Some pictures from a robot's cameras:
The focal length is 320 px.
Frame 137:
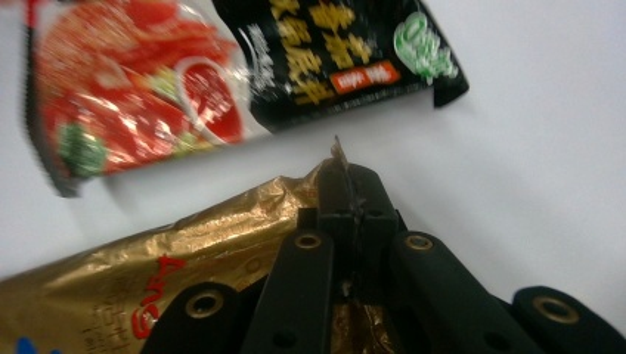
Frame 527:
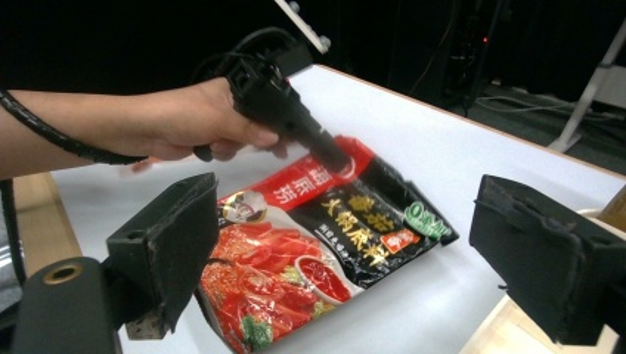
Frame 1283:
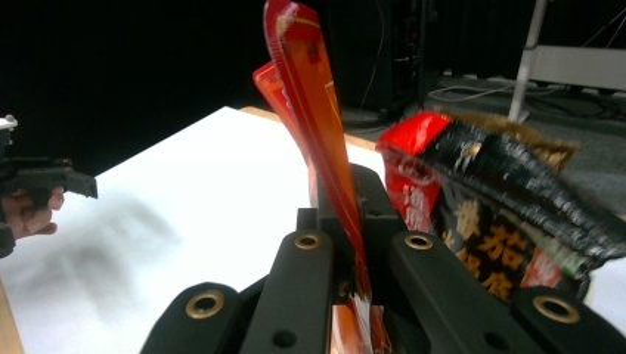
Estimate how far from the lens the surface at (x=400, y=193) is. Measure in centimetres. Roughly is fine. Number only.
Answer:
24
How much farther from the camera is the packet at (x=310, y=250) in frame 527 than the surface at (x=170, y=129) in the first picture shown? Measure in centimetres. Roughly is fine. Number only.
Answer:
13
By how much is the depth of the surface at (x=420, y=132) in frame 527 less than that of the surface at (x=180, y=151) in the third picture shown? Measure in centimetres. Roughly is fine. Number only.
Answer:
19
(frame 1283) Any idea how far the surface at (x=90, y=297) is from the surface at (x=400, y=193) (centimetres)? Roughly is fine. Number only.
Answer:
40
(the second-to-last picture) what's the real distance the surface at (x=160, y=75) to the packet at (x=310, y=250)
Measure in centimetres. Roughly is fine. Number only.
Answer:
117
